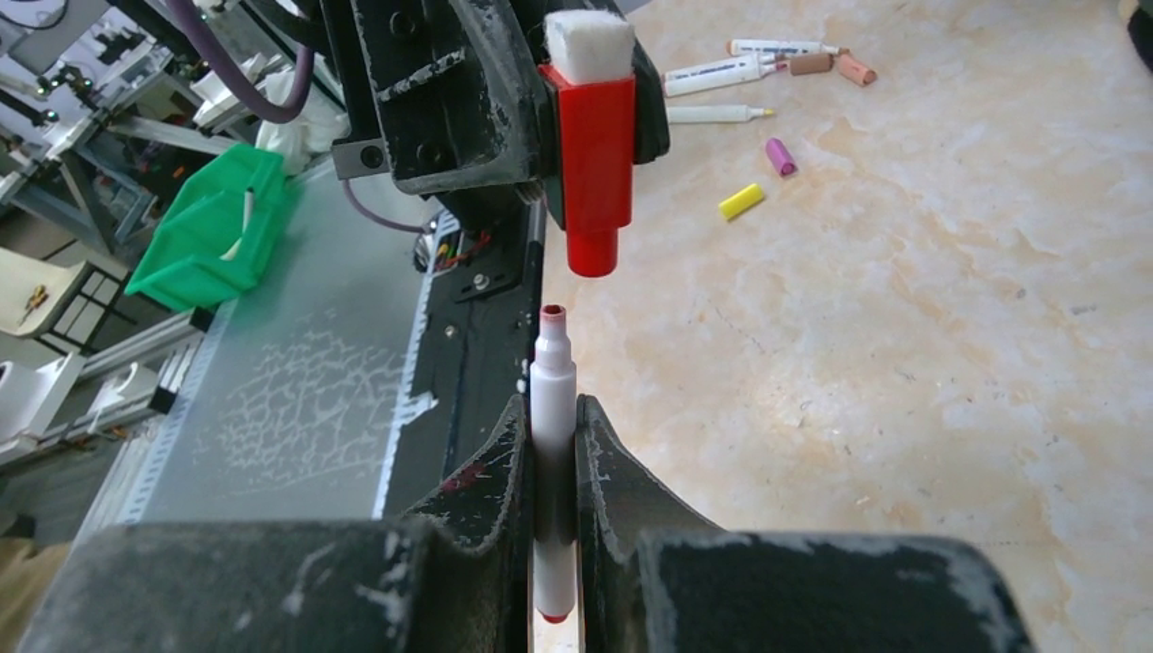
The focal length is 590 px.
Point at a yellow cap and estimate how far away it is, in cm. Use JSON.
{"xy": [751, 196], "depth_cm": 41.1}
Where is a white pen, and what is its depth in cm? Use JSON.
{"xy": [554, 367], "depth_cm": 10.7}
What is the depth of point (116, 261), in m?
3.181
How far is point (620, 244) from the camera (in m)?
0.462
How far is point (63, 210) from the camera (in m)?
2.921
